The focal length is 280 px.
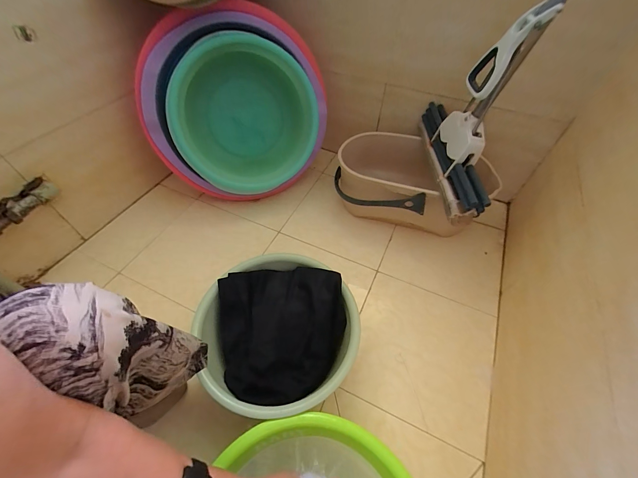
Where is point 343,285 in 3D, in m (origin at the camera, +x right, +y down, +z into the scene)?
(0.049, 0.096, 0.584)

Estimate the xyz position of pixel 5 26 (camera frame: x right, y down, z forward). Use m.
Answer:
(-0.573, -0.389, 0.520)

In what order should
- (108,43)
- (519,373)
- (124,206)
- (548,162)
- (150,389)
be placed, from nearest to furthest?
(150,389) < (519,373) < (108,43) < (548,162) < (124,206)

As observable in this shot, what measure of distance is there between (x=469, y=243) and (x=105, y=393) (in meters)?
0.837

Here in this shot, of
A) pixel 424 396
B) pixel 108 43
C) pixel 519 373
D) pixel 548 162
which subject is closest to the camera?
pixel 519 373

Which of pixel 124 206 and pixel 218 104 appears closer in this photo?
pixel 218 104

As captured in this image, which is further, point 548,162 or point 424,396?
point 548,162

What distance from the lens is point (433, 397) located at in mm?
567

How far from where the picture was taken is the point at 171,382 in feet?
1.575

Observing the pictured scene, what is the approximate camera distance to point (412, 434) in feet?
1.736

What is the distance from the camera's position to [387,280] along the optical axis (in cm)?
73.6

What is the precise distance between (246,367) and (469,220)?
0.549 meters

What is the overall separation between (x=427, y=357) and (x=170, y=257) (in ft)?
2.231

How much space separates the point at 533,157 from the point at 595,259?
0.473m

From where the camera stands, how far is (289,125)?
2.709 feet

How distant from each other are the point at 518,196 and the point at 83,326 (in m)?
1.051

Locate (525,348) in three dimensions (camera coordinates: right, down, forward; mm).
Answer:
(379, 201, 521)

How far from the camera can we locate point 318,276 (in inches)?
22.75

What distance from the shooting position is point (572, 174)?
0.614 meters

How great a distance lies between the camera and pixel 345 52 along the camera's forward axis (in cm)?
77.2

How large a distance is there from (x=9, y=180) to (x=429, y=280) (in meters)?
0.961

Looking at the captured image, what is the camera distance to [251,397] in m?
0.464
